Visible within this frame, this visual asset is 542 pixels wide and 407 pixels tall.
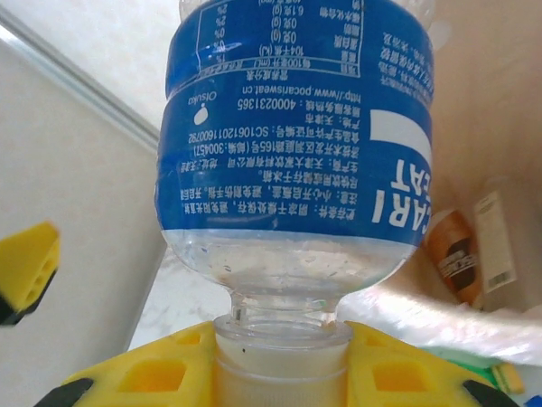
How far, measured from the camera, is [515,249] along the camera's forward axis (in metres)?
0.339

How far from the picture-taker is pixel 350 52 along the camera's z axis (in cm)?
7.2

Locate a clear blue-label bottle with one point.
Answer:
(294, 124)

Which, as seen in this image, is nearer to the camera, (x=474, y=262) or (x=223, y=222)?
(x=223, y=222)

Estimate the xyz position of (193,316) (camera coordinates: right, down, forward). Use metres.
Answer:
(-0.145, 0.211, 0.665)

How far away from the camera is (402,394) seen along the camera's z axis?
59 mm

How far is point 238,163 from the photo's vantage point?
0.071 meters

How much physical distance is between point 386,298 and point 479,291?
0.245m

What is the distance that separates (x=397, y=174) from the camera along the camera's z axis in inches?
3.00

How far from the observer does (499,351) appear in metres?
0.160

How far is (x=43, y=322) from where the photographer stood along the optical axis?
66.5 centimetres

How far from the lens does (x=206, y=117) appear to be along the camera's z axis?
0.245ft

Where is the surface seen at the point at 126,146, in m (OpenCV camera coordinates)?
(-0.333, -0.130, 0.822)

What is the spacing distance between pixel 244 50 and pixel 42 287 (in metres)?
0.276

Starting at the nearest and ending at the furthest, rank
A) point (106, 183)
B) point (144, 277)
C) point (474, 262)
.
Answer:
1. point (474, 262)
2. point (106, 183)
3. point (144, 277)

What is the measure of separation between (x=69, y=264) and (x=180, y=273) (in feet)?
0.710

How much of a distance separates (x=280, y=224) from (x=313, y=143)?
0.017 meters

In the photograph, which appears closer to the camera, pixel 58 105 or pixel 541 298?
pixel 541 298
